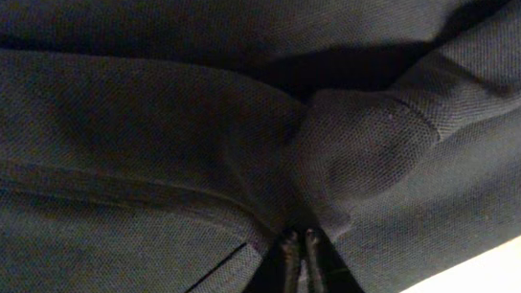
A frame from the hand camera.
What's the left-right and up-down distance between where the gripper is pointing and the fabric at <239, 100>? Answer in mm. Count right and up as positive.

(-20, +37)

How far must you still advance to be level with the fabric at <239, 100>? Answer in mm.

26

